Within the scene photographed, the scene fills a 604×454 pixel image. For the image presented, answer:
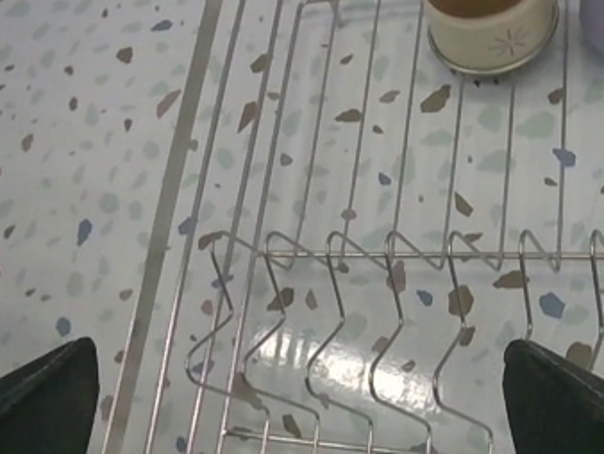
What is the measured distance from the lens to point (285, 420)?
0.407m

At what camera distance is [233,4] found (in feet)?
1.858

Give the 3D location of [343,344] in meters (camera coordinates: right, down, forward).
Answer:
(0.025, 0.069, 0.414)

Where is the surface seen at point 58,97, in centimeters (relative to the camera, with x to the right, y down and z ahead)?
(-20.4, -10.8, 59.7)

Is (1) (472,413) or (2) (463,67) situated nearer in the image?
(1) (472,413)

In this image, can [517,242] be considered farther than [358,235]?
No

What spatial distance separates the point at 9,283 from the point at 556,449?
492 mm

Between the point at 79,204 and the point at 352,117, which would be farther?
the point at 79,204

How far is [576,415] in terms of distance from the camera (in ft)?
0.353

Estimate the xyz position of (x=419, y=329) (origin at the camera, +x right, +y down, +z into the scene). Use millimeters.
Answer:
(67, 59, 401)

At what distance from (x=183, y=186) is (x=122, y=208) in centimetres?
5.1

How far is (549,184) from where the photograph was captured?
40.9 cm

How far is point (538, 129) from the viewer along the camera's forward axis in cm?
42.7

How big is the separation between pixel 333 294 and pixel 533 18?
0.194 m

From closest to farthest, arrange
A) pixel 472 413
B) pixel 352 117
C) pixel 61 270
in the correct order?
pixel 472 413 → pixel 352 117 → pixel 61 270

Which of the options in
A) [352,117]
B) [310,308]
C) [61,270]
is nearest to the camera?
[310,308]

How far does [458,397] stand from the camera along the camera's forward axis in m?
0.377

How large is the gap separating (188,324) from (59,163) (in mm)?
195

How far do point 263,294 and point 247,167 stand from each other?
8.3 centimetres

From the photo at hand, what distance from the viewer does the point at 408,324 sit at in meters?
0.405

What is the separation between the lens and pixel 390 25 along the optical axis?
0.500m

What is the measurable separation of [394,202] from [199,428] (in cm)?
18.4

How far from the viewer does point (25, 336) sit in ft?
1.652
